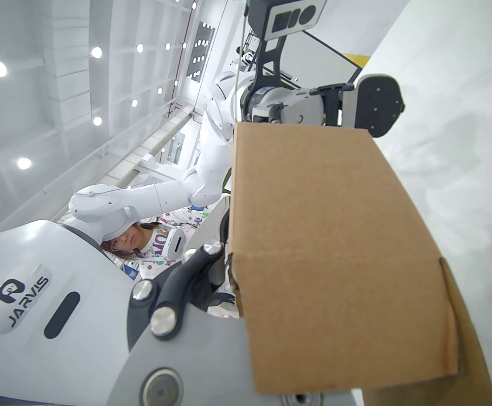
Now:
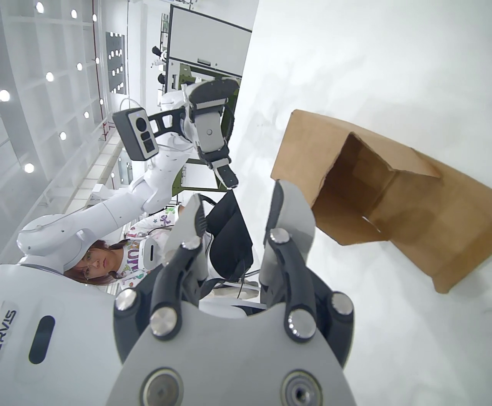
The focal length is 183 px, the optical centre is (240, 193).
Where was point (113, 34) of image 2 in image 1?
[206, 25]
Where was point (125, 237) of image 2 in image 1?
[157, 220]
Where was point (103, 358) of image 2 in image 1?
[110, 350]
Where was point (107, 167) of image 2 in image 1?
[160, 142]
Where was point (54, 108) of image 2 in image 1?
[135, 77]
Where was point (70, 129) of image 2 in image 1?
[142, 99]
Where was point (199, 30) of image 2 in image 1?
[291, 44]
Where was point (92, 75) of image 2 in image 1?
[175, 57]
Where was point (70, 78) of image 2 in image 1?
[156, 54]
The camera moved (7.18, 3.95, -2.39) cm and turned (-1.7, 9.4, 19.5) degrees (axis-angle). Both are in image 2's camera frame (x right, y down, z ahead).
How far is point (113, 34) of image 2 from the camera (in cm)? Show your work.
Same point in image 1: (206, 25)
Lens distortion: too large to triangulate
Depth: about 506.1 cm
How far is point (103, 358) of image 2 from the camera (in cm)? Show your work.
Same point in image 1: (110, 350)
Lens distortion: too large to triangulate
Depth: about 28.6 cm
